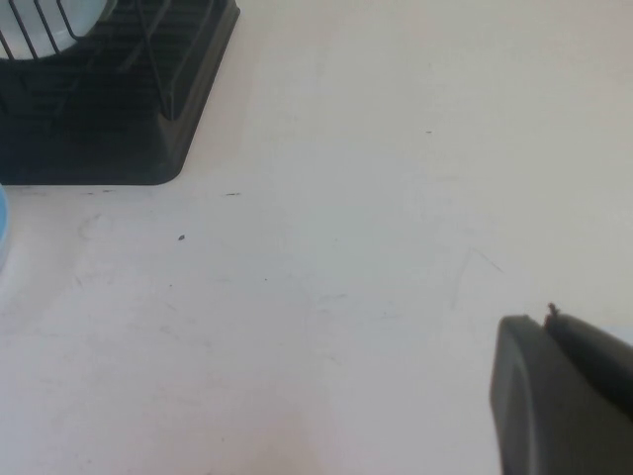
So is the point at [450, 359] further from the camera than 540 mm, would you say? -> No.
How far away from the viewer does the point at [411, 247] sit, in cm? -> 33 cm.
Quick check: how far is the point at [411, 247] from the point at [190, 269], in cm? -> 12 cm.
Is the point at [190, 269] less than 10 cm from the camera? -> No.
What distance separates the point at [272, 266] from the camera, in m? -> 0.32 m.
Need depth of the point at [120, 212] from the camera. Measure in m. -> 0.37 m.
